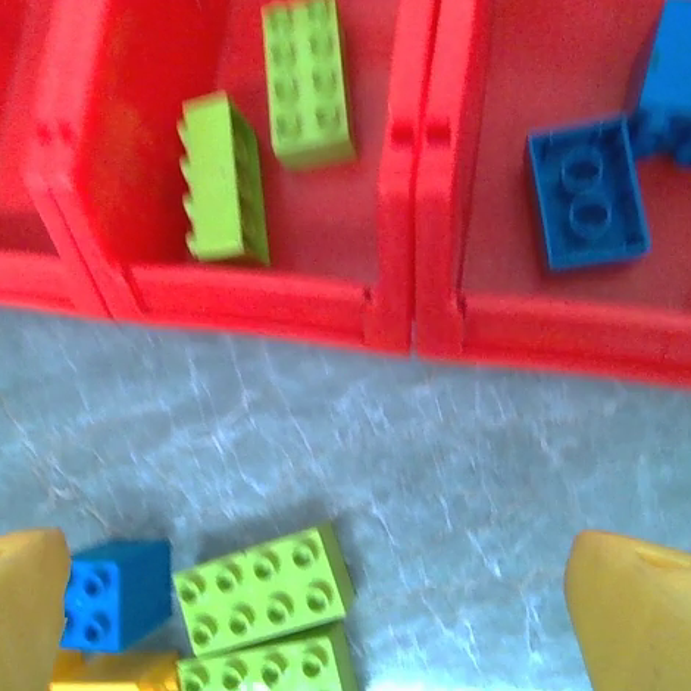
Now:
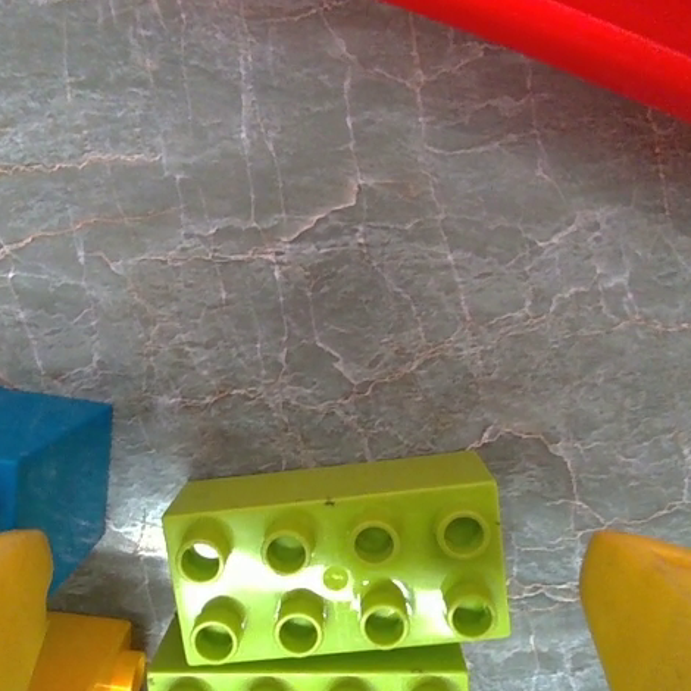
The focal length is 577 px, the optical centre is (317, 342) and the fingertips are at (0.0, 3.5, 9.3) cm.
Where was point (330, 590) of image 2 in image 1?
[251, 601]
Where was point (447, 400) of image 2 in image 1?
[311, 496]
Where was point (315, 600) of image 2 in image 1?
[244, 607]
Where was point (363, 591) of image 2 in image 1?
[266, 598]
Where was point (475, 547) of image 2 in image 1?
[312, 563]
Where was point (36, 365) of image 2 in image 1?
[121, 518]
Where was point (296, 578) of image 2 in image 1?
[235, 597]
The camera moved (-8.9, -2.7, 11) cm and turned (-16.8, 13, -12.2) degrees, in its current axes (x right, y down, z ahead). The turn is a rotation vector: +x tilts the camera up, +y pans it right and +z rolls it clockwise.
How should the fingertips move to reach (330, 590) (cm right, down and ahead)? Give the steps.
In image 1: (251, 601)
Lens distortion: small
With the camera's turn undone = (251, 601) rotated by (16.8, -13, 12.2) degrees = (88, 394)
Disparity in x = 88 - 330 = -242 px
Pixels from centre = 88 - 317 = -229 px
Depth = (focal length * move right - pixels from centre * move ahead) / disparity = (577 * (-8.9) - (-229) * 11) / (-242) = (-5135.3 - (-2519)) / (-242) = -2616.3 / (-242) = 10.8 cm
Right of the camera = (x - centre x) * depth / focal length = (330 - 317) * 10.8 / 577 = 0.2 cm
Down from the camera = (y - centre y) * depth / focal length = (590 - 342) * 10.8 / 577 = 4.6 cm
From the fingertips = (right, down, depth) - fingertips = (0.2, 4.6, 10.8) - (0.0, 3.5, 9.3) = (0.2, 1.1, 1.5) cm
Would closing now pinch that exact spot? maybe
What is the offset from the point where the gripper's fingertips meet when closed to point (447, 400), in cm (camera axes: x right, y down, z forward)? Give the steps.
In image 1: (311, 496)
Lens distortion: small
With the camera's turn undone = (311, 496) rotated by (16.8, -13, 12.2) degrees = (165, 307)
Disparity in x = 165 - 447 = -282 px
Pixels from centre = 165 - 317 = -152 px
Depth = (focal length * move right - pixels from centre * move ahead) / disparity = (577 * (-8.9) - (-152) * 11) / (-282) = (-5135.3 - (-1672)) / (-282) = -3463.3 / (-282) = 12.3 cm
Right of the camera = (x - centre x) * depth / focal length = (447 - 317) * 12.3 / 577 = 2.8 cm
Down from the camera = (y - centre y) * depth / focal length = (400 - 342) * 12.3 / 577 = 1.2 cm
From the fingertips = (right, down, depth) - fingertips = (2.8, 1.2, 12.3) - (0.0, 3.5, 9.3) = (2.8, -2.3, 3.0) cm
Would closing now pinch that exact spot? no
